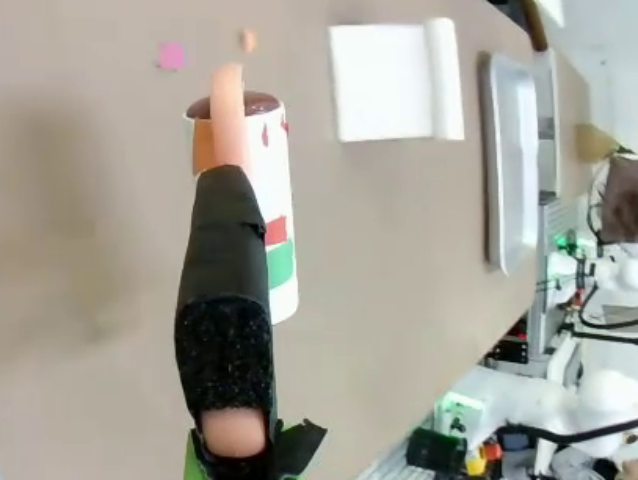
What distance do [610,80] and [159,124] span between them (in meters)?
4.143

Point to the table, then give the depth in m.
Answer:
(58,152), 0.273 m

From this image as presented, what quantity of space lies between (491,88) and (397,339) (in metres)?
0.446

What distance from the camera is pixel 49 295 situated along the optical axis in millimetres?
271

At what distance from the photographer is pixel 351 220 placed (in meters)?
0.525

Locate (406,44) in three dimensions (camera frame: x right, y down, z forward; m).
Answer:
(0.081, -0.177, 0.489)

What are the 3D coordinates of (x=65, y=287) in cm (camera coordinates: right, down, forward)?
(-13.5, 2.3, 27.9)

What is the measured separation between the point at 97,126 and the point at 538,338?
7.304 ft

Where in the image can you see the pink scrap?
[168,54]

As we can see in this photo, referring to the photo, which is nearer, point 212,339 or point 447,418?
point 212,339

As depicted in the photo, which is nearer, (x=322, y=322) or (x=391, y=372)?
(x=322, y=322)

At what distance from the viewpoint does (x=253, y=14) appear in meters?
0.399

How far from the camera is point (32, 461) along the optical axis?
25.9 cm

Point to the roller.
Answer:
(270, 200)

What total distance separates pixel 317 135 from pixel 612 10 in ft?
13.468

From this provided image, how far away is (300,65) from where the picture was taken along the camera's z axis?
449 mm

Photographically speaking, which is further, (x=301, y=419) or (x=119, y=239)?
(x=301, y=419)

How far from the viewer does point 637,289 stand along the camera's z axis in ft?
6.745

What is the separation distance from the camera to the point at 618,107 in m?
3.633

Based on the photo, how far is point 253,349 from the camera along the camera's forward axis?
0.363 ft
